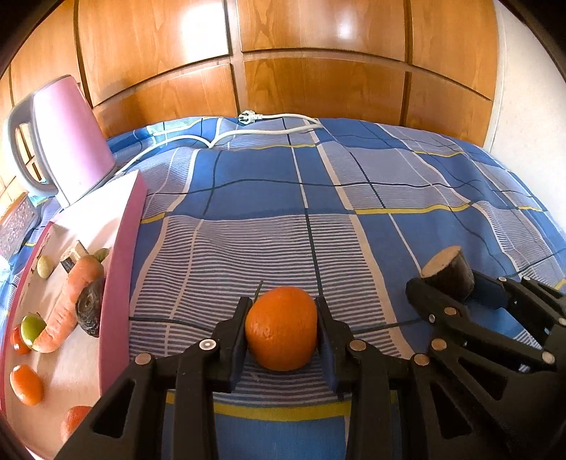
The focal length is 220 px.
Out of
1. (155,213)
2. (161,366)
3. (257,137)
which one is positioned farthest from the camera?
(257,137)

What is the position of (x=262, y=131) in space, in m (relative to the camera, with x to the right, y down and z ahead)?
(-0.026, -0.161, 0.274)

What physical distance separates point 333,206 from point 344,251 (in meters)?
0.06

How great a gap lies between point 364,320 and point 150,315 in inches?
5.36

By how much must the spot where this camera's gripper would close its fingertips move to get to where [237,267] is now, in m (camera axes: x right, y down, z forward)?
(-0.030, -0.020, 0.020)

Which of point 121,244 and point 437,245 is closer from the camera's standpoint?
point 121,244

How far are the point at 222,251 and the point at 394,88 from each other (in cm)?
51.7

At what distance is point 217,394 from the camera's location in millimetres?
90

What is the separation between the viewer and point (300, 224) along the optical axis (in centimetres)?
18.1

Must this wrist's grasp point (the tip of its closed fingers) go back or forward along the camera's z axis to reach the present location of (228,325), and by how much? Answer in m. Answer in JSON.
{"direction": "back", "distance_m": 0.039}

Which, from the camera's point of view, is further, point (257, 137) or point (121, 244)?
point (257, 137)

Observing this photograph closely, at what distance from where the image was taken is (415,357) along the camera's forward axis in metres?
0.06

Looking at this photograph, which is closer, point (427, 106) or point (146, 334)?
point (146, 334)

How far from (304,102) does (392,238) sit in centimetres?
37.8

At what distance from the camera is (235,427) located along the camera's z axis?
0.255 feet

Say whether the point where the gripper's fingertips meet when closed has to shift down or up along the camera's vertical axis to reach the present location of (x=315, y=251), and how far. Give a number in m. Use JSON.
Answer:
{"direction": "up", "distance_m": 0.031}

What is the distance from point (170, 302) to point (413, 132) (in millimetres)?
523

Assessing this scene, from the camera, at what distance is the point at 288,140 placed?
30.4 centimetres

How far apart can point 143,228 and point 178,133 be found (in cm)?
30.7

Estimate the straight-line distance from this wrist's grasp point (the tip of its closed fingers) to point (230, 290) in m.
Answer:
0.03

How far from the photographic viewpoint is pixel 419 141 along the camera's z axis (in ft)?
1.09

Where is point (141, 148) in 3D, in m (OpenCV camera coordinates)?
(-0.311, -0.219, 0.373)

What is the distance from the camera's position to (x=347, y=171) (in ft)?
0.79

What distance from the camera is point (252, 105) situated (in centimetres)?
38.7

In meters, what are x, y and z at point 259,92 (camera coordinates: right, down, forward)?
(-0.045, -0.319, 0.368)

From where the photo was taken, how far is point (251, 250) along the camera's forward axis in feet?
0.53

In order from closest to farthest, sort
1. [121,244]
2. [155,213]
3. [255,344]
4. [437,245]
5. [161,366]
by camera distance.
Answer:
[161,366], [255,344], [121,244], [437,245], [155,213]
